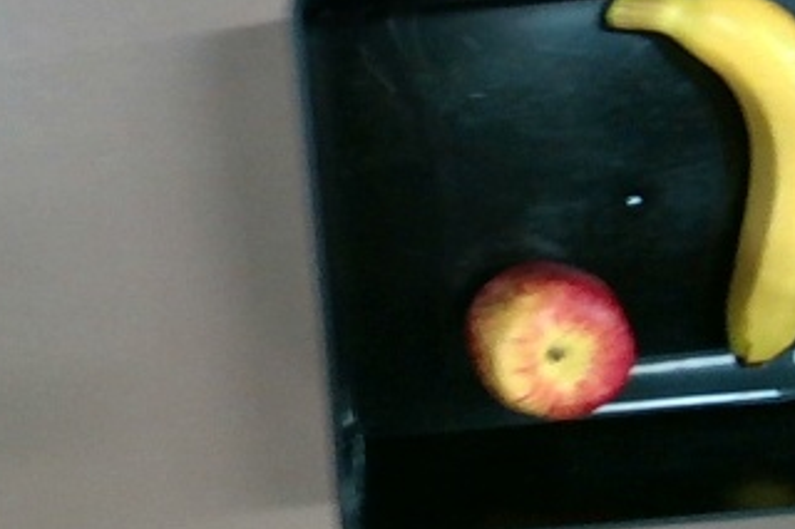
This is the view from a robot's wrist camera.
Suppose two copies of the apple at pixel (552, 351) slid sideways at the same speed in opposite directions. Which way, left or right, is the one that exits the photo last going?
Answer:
left
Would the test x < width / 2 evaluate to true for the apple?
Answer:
no
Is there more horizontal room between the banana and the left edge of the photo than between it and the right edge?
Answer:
yes
